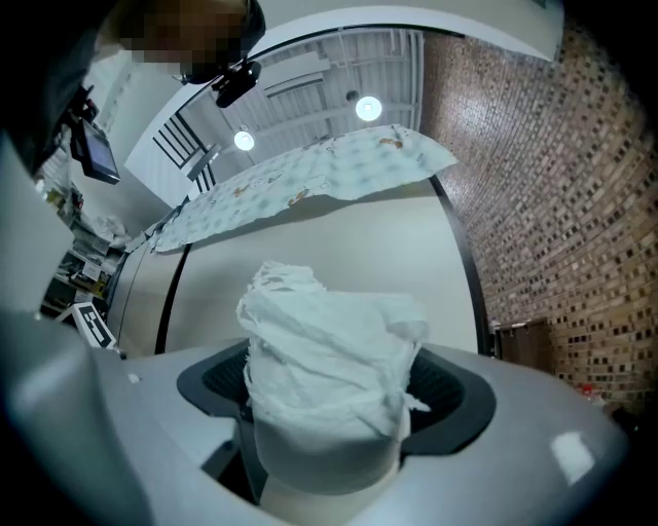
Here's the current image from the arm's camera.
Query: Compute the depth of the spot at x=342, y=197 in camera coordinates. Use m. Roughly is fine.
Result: 0.32 m.
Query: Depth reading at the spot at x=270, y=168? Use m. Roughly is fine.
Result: 0.52 m.
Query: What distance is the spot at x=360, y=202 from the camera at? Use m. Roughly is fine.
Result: 0.32 m.
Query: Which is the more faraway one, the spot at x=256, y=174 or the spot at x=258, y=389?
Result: The spot at x=256, y=174.
